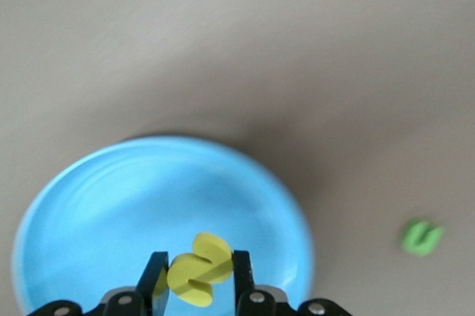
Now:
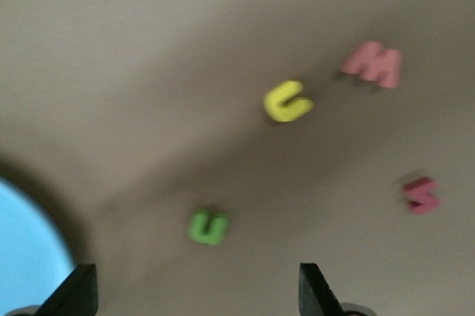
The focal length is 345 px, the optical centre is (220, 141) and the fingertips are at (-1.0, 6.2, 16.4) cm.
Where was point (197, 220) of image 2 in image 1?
[417, 227]
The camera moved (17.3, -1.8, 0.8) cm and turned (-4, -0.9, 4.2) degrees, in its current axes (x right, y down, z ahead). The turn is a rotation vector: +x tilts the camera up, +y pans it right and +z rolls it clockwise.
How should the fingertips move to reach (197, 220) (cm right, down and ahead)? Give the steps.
In image 1: (417, 227)
Lens distortion: small
Corrected for the turn = (417, 227) rotated by (4, 0.9, -4.2) degrees = (426, 188)
Disparity in x = 426 − 197 = 229 px
Pixels from centre = 426 − 220 = 206 px
Depth = (focal length × move right − pixels from centre × move ahead) / disparity = (345 × 17.3 − 206 × 0.8) / 229 = (5968.5 − 164.8) / 229 = 5803.7 / 229 = 25.3 cm
Right of the camera = (x − centre x) × depth / focal length = (197 − 220) × 25.3 / 345 = -1.7 cm
Down from the camera = (y − centre y) × depth / focal length = (220 − 141) × 25.3 / 345 = 5.8 cm
Offset = (right, down, depth) − fingertips = (-1.7, 5.8, 25.3) − (-1.0, 6.2, 16.4) = (-0.7, -0.4, 8.9) cm
Would the fingertips close on that exact spot? no
